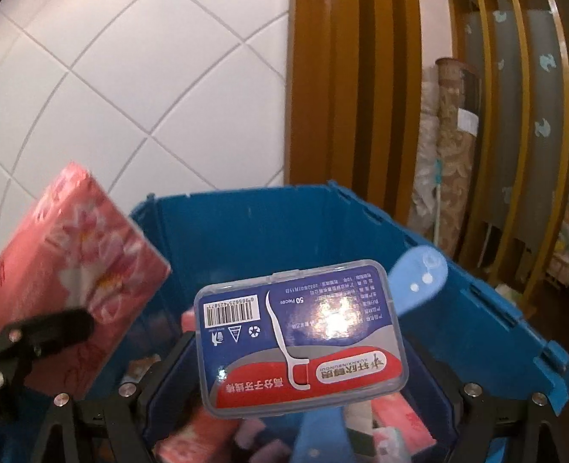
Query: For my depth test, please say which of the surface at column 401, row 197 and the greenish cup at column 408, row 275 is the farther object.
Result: No greenish cup in this image.
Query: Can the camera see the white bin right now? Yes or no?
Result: No.
Query: What's the depth of the surface at column 371, row 307 in this frame in metres? Round it. Just the number.
Result: 0.09
Query: Checking: how far is the surface at column 219, row 271 from the surface at column 488, row 150 in metres? Round it. Just the number.
Result: 1.20
